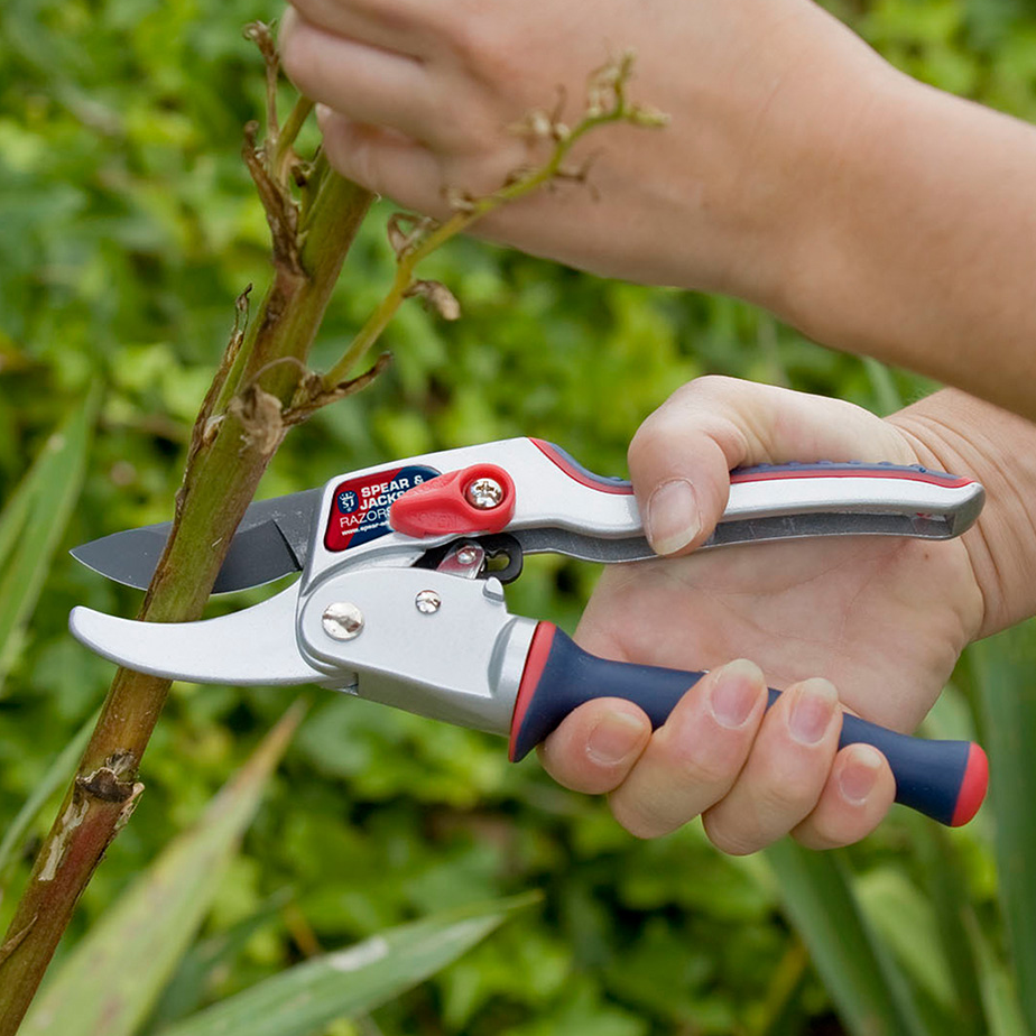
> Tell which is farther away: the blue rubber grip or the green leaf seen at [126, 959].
The green leaf
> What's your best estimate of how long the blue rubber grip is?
9.9cm
